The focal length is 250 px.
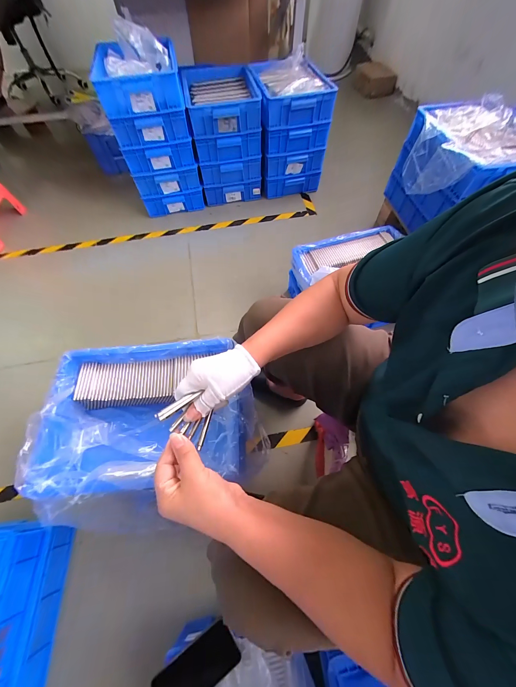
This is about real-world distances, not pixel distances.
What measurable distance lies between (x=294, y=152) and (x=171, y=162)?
559 millimetres

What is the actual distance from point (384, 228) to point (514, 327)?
91.1cm

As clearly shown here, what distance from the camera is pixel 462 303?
0.214 meters

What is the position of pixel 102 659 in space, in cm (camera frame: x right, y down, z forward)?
(-37.9, 77.1, 61.8)

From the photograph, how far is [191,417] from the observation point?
32.5 centimetres

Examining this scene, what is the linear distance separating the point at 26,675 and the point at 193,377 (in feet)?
2.581

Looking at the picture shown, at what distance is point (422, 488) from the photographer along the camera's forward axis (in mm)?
226

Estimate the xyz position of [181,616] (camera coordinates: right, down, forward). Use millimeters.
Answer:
(-198, 705, 655)

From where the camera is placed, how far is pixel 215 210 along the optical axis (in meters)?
1.315

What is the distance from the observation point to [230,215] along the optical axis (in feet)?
4.323

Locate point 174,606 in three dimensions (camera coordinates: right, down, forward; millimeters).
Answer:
(-220, 694, 669)

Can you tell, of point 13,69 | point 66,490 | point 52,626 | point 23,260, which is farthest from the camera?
point 13,69

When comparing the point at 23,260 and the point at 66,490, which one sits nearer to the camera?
the point at 66,490

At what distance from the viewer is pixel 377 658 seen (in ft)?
0.773

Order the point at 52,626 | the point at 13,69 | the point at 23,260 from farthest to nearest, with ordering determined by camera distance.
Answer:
the point at 13,69 > the point at 23,260 > the point at 52,626

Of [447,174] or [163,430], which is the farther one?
[447,174]

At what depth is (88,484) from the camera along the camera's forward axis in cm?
47.1

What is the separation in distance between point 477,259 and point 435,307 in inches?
1.91

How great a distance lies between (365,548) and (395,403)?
0.180 meters

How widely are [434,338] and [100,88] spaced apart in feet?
3.950

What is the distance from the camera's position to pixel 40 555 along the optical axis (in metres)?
0.592

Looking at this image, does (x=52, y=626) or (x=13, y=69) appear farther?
(x=13, y=69)

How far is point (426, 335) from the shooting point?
0.248 meters
